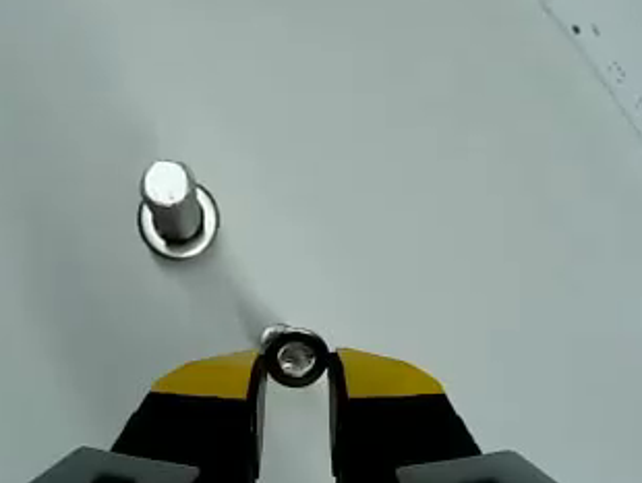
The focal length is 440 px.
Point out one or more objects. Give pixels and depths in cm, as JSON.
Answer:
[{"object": "small silver metal washer", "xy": [295, 359], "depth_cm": 13.6}, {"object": "upright silver threaded stud", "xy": [174, 208], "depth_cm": 14.1}, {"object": "white counter", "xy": [417, 38], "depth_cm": 25.8}]

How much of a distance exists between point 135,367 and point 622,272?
0.310 metres

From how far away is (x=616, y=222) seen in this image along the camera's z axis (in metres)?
0.268

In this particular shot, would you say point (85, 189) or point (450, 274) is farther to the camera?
point (450, 274)

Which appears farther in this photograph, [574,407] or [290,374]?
[574,407]

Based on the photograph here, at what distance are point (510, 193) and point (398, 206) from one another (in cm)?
7.7

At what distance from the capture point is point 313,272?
0.212 metres

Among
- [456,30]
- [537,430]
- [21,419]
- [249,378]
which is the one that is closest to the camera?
[249,378]

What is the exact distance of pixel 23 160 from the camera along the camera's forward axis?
186mm

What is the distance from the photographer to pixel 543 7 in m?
0.301

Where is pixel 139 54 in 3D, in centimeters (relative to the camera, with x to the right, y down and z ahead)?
(-10.1, -10.1, 21.2)

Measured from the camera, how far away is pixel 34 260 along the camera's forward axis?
0.180 meters

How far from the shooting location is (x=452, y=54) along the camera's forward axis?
0.858ft

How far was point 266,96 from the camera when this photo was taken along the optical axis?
8.85 inches

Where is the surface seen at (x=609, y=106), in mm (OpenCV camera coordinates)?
(243, -98, 294)

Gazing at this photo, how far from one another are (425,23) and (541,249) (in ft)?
0.545

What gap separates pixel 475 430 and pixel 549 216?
137mm

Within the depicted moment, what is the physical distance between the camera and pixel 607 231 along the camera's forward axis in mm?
264
